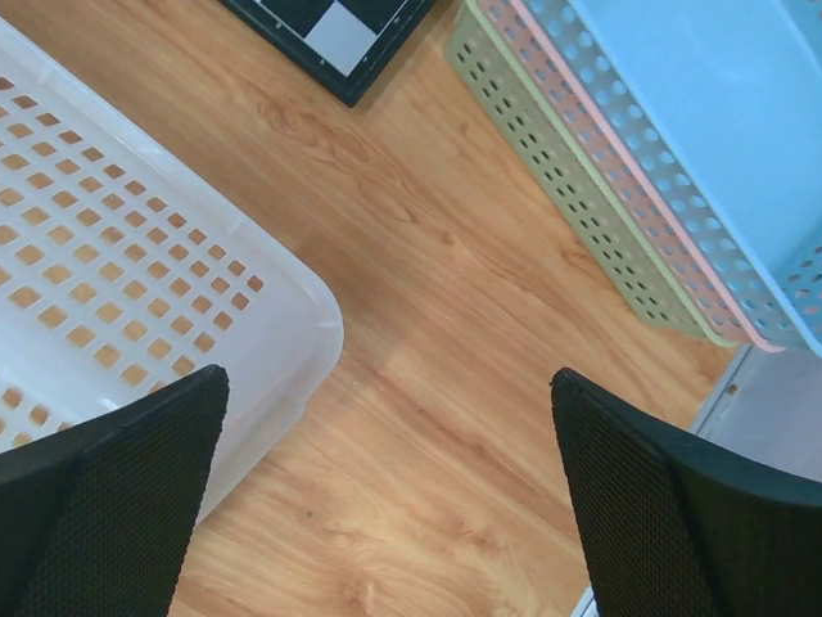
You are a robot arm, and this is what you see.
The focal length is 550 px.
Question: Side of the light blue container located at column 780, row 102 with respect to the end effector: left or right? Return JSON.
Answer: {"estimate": "right"}

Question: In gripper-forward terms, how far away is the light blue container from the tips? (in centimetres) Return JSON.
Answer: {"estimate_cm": 28.4}

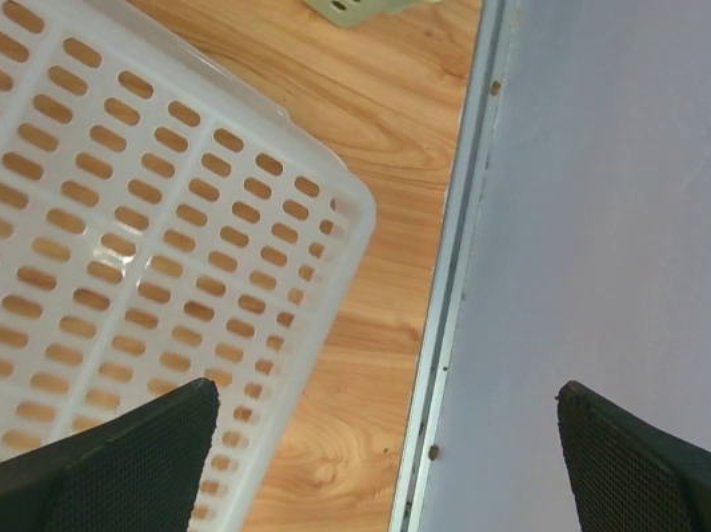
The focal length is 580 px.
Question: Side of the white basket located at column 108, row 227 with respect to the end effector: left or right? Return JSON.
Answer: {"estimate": "left"}

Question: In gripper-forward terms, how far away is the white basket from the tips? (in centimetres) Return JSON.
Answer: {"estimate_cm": 11.3}

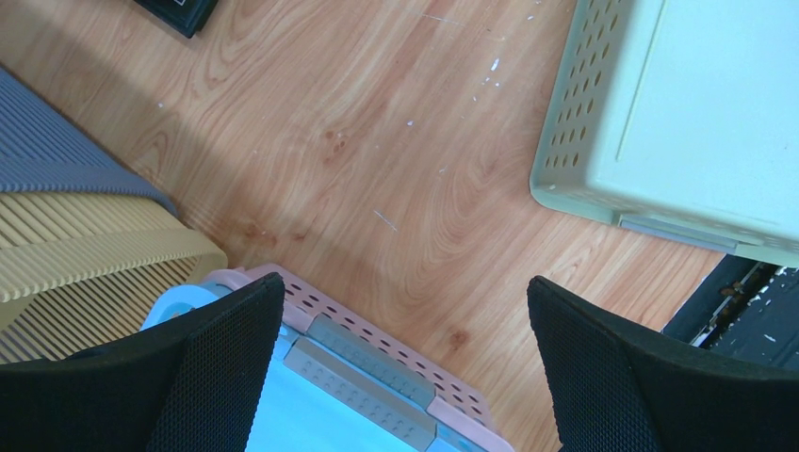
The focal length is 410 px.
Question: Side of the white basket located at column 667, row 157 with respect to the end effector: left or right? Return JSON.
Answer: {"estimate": "right"}

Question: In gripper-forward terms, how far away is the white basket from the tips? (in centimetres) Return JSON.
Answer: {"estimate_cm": 7.7}

